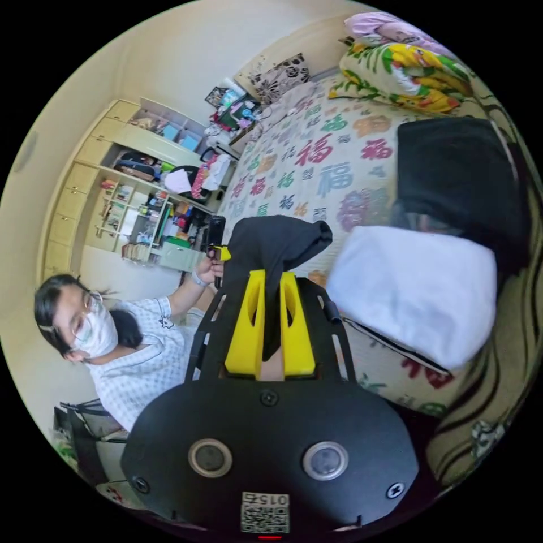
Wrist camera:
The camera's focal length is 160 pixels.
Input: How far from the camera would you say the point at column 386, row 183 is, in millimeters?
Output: Roughly 363 mm.
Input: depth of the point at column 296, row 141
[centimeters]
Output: Roughly 71.1 cm.
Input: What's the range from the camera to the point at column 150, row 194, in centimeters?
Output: Roughly 203.7 cm.
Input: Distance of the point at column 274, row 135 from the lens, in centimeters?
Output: Roughly 92.5 cm.
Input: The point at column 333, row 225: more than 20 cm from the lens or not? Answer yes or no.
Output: Yes.
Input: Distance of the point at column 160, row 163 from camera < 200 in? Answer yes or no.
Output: Yes.
